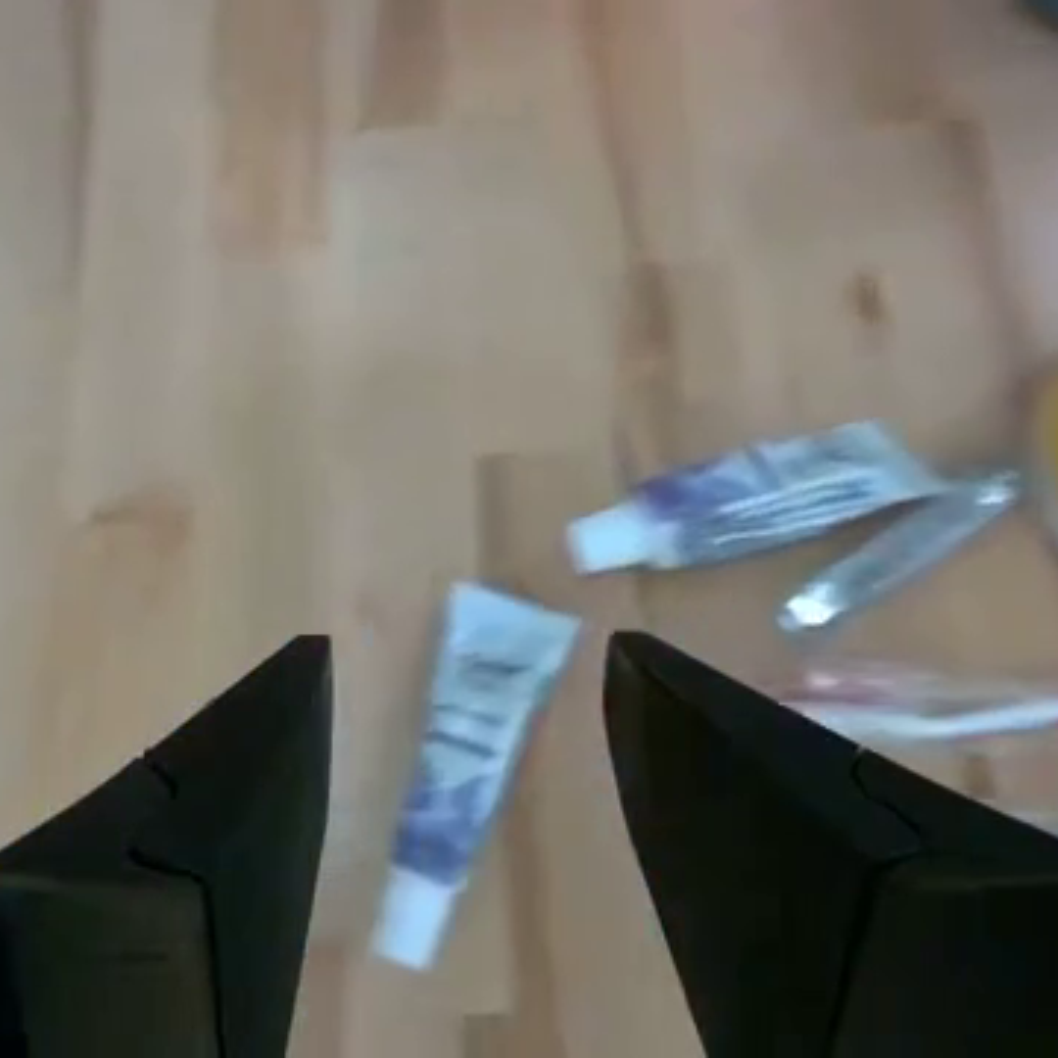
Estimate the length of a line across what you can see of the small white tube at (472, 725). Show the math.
Physical span ≈ 10.2 cm
Opposite edges: (389, 959), (518, 599)
Span in pixels = √((518 − 389)² + (959 − 599)²) = 382 px
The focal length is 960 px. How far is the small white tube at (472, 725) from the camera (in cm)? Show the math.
Depth = focal length × physical span / span in pixels = 960 × 10.2 / 382 = 25.6 cm
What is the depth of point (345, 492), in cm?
29.3
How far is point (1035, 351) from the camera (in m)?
0.289
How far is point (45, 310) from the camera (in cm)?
32.3
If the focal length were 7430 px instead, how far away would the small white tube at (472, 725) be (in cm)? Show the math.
Depth = focal length × physical span / span in pixels = 7430 × 10.2 / 382 = 198.4 cm
